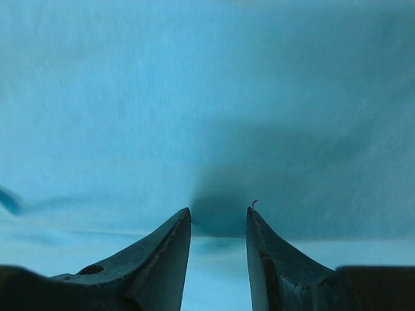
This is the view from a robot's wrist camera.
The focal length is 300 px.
| end effector to the teal cloth @ <222, 91> axial | 3.2 centimetres |
